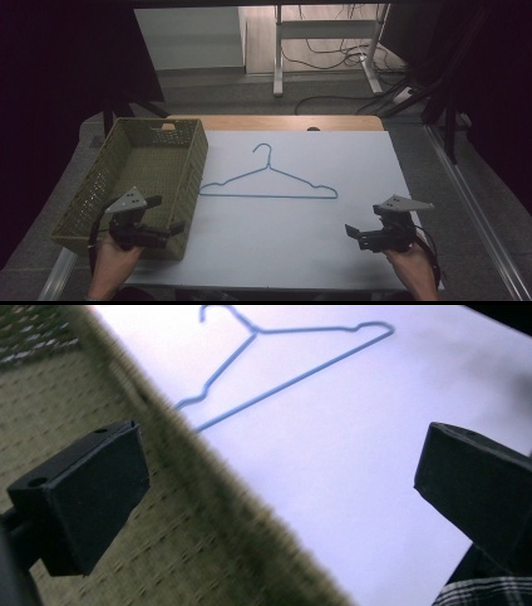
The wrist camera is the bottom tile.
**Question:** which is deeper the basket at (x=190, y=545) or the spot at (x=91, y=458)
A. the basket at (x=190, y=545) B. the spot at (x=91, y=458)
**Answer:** A. the basket at (x=190, y=545)

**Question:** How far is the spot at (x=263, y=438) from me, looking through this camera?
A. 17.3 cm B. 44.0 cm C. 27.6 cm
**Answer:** C. 27.6 cm

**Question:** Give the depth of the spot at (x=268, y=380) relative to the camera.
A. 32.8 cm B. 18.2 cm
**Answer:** A. 32.8 cm

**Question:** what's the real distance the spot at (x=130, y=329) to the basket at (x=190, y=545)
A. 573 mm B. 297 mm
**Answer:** B. 297 mm

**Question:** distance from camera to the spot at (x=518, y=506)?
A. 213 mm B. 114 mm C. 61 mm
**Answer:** C. 61 mm

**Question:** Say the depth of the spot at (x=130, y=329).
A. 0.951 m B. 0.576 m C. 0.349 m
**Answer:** C. 0.349 m

